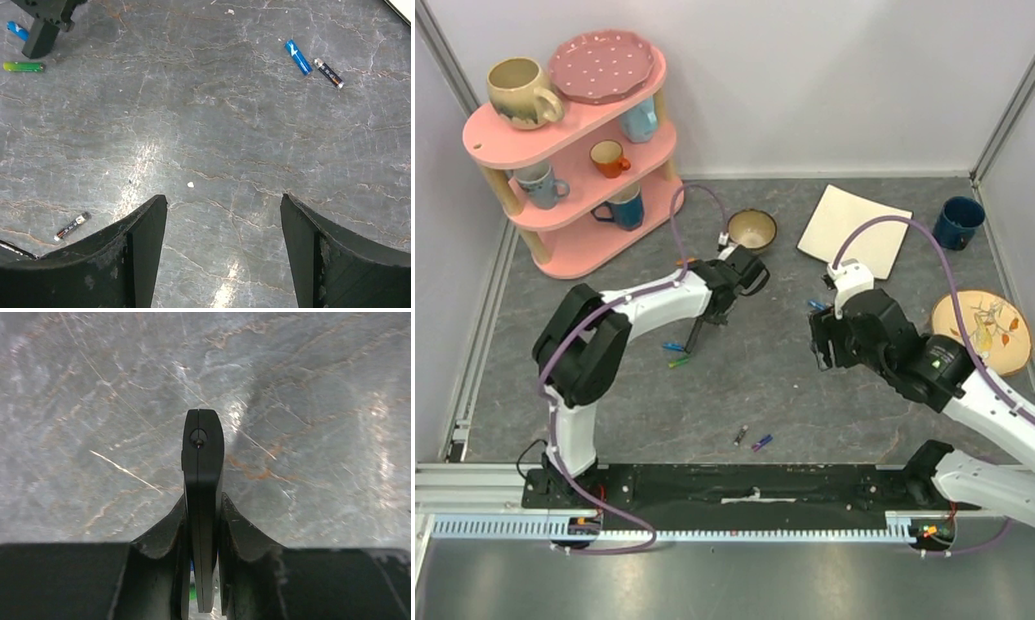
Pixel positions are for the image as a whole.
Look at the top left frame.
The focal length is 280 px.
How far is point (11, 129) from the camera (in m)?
0.326
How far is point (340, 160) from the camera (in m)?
0.313
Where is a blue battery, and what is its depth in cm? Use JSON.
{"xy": [298, 57], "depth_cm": 30.5}
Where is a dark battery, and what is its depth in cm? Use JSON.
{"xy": [329, 73], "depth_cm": 30.5}
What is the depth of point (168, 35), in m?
0.320
